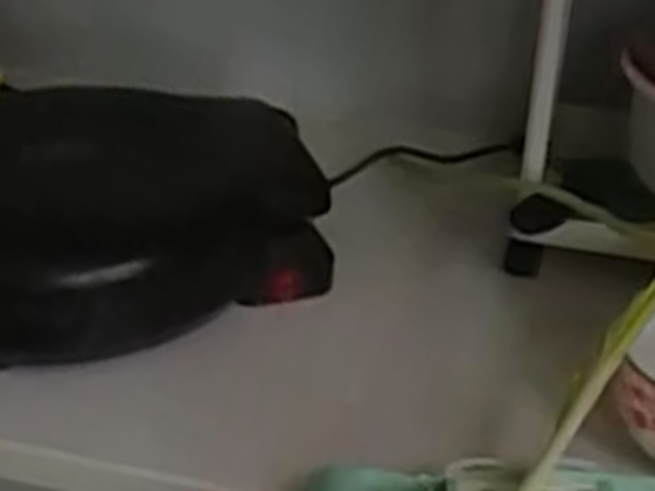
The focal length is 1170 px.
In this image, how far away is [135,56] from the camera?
106.3 cm

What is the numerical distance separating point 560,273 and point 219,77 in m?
0.38

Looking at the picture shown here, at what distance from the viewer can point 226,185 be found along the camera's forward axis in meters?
0.74

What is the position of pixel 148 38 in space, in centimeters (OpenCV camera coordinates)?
(-15.8, -18.3, 104.4)

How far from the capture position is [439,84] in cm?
92.7

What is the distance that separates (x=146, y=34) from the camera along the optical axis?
104.2 cm

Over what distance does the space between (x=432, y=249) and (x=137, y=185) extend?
235mm

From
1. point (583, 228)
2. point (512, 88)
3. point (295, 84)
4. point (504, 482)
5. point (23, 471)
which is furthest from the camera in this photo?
point (295, 84)

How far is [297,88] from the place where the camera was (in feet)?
3.31

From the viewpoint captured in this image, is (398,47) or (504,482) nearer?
(504,482)

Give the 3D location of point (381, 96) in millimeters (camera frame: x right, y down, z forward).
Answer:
(45, -124, 971)

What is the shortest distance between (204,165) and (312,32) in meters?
0.24

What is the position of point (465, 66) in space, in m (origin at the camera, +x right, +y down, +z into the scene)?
(0.106, -0.137, 0.895)

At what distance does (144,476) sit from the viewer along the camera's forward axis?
649mm

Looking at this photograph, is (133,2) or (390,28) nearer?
(390,28)

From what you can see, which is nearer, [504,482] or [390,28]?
[504,482]

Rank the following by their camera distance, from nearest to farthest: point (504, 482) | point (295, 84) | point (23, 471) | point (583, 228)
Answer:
point (504, 482) < point (23, 471) < point (583, 228) < point (295, 84)

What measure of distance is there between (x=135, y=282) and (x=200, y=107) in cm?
19.4

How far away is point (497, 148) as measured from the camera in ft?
3.17

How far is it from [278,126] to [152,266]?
0.582ft

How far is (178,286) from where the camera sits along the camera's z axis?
27.68 inches

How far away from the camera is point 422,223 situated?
857 millimetres

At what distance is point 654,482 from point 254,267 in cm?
27.1
